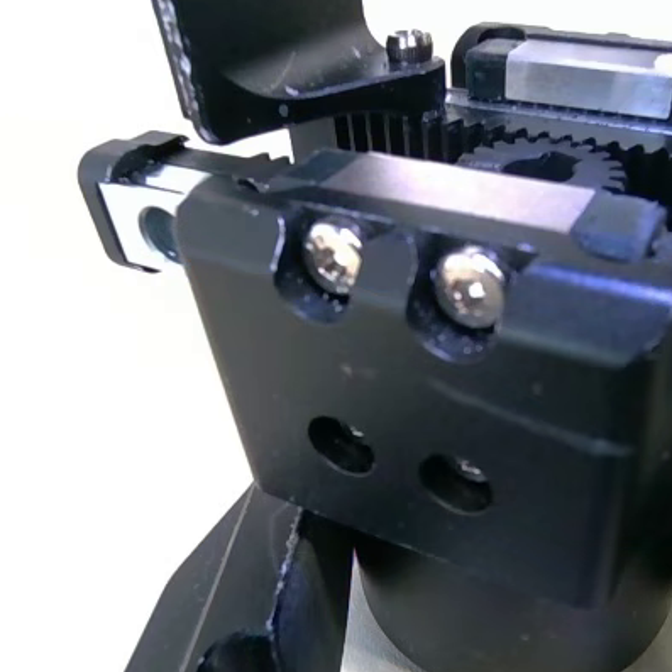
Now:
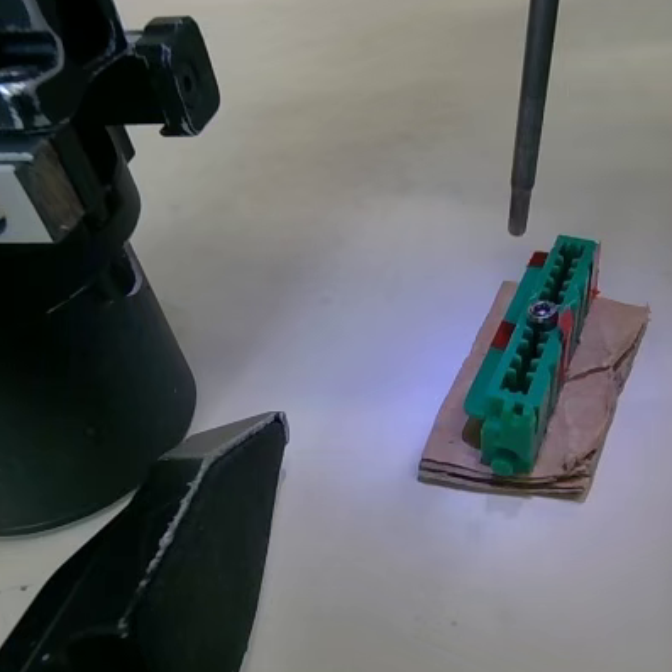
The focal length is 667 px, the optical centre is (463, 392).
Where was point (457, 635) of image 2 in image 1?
out of view
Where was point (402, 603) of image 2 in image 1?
out of view
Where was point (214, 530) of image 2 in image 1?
on the gripper
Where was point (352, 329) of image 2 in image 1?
out of view
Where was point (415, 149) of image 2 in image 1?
out of view
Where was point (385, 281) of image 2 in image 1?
out of view
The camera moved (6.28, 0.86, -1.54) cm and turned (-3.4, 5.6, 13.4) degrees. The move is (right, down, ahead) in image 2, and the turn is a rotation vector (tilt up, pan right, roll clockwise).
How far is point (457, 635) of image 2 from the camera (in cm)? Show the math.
Same point in image 1: out of view, so can't triangulate
Depth ≈ 9.4 cm
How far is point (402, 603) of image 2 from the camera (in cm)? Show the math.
Same point in image 1: out of view, so can't triangulate
Depth ≈ 9.7 cm
